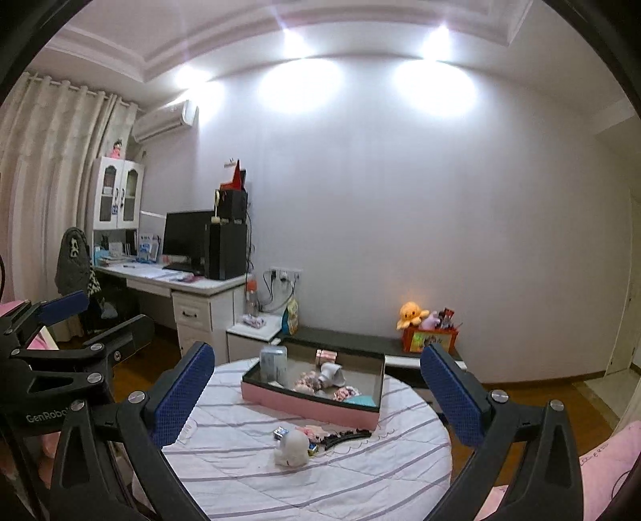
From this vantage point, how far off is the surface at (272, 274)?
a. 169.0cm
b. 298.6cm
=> a. 169.0cm
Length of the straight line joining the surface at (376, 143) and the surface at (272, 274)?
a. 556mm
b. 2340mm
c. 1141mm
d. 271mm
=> c. 1141mm
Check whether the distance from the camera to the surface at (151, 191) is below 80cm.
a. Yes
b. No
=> b. No
